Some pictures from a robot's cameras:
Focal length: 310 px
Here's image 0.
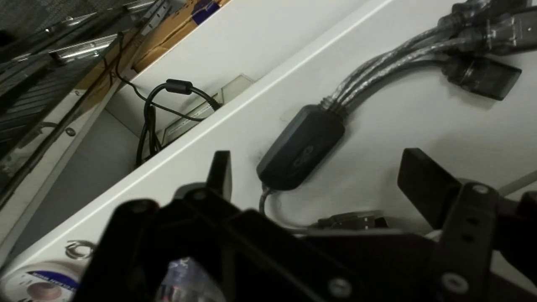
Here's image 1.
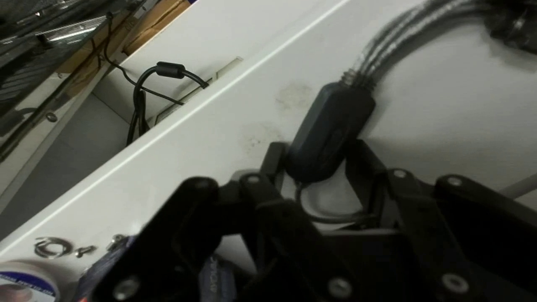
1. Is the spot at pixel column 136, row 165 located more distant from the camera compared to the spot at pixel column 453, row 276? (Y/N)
Y
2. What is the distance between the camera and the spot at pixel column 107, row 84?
44.8 cm
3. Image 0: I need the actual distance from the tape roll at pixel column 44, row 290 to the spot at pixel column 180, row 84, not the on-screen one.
27.5 cm
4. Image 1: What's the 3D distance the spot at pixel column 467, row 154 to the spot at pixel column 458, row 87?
4.7 cm
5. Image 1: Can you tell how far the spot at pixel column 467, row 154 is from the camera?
18.5 cm
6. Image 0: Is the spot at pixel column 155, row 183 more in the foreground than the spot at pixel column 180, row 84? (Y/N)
Y
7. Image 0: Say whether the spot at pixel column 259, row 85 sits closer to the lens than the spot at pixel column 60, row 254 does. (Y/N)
Y
